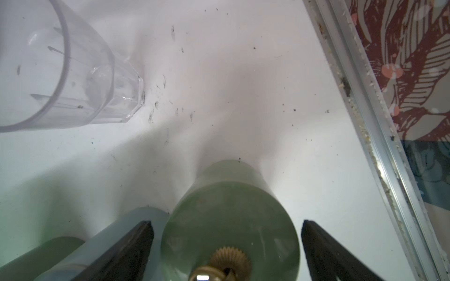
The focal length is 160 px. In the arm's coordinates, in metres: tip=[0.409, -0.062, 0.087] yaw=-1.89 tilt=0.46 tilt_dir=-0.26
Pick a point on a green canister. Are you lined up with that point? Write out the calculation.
Green canister: at (234, 192)
Where the gripper would land: (226, 229)
Offset right in the picture ≈ 0.004 m
Offset up in the picture ≈ 0.025 m
Picture right, in the arm's axes = (cos(yaw), sin(yaw)) = (cos(-1.89), sin(-1.89)) = (-0.314, -0.949)
Picture up, in the arm's axes = (-sin(yaw), cos(yaw)) = (0.949, -0.314)
Move = offset right · picture right + offset up · picture up = 0.004 · (-0.314, -0.949) + 0.025 · (0.949, -0.314) = (0.022, -0.012) m
New position = tip + move = (0.409, -0.062) + (0.022, -0.012) = (0.431, -0.074) m
Length of the move = √(0.022² + (-0.012)²) = 0.025 m
Lined up (within 0.02 m)? 0.025 ≥ 0.02, so no
